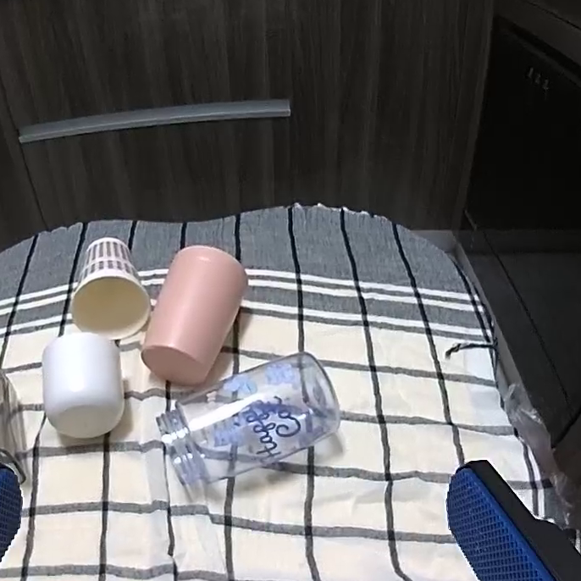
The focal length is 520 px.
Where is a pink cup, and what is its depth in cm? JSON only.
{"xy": [203, 287], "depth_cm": 43.8}
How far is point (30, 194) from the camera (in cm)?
114.1
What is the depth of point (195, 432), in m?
0.345
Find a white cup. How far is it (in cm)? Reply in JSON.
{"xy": [80, 367], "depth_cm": 38.9}
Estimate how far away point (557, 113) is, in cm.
64.9
